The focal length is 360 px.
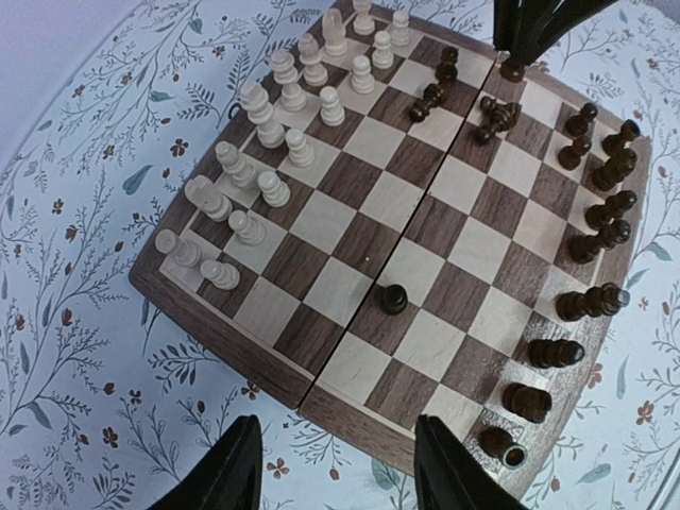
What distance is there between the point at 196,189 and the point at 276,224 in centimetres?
5.3

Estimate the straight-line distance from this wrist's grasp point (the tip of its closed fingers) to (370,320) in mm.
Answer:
102

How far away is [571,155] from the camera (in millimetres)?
193

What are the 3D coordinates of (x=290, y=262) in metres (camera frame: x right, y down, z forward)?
(-0.027, 0.007, 0.206)

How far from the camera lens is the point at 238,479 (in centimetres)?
7.3

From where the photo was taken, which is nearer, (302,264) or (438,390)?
(438,390)

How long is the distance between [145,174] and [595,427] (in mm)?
387

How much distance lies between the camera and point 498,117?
0.660 feet

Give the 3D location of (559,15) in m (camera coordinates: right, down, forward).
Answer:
(0.117, -0.123, 0.138)

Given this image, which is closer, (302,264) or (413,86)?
(302,264)

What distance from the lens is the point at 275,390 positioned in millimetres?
188

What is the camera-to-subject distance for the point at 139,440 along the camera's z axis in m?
0.212

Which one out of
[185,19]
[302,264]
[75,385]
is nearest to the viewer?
[302,264]

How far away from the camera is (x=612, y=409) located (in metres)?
0.182

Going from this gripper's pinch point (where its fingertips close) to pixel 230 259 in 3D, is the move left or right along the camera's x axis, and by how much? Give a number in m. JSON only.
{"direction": "left", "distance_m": 0.064}

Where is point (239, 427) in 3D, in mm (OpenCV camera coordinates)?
(-25, 46, 84)

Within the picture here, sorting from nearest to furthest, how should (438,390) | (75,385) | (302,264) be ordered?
(438,390), (302,264), (75,385)

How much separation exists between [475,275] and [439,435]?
0.422ft

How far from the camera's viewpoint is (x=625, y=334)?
0.637 ft

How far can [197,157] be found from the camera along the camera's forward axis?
0.861ft

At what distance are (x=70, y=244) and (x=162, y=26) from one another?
25.4 cm

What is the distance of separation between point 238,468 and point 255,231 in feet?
0.480

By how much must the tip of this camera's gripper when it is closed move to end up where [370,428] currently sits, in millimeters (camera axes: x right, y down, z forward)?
(17, 44, 84)

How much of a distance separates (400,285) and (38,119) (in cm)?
44.8

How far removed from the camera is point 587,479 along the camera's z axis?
17.2 centimetres

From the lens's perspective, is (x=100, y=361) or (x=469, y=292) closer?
(x=469, y=292)

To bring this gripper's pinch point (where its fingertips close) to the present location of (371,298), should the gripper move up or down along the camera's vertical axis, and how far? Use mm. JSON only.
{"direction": "up", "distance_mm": 26}
